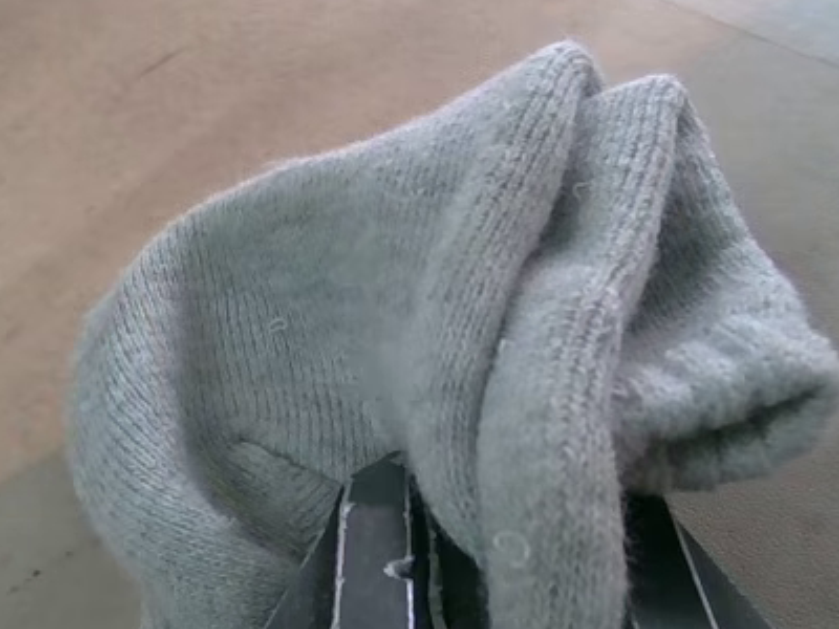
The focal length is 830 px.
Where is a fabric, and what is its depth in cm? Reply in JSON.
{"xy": [519, 290], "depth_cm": 7.6}
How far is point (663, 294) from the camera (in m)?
0.082
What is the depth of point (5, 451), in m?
0.131
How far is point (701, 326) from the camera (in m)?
0.077
